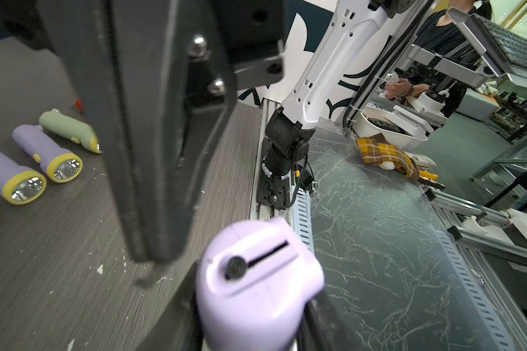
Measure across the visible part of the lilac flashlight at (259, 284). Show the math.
True span: about 4.0 cm
Opposite edges: (196, 284), (324, 284)
Span in the image = 324 - 196 = 128 px
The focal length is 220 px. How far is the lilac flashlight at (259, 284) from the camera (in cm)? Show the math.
Distance = focal length * true span / span in the image = 220 * 4.0 / 128 = 6.9 cm
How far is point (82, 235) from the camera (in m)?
0.31
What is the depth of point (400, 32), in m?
0.57
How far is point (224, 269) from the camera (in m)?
0.07
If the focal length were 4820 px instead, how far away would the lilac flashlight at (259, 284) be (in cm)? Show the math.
Distance = focal length * true span / span in the image = 4820 * 4.0 / 128 = 150.6 cm
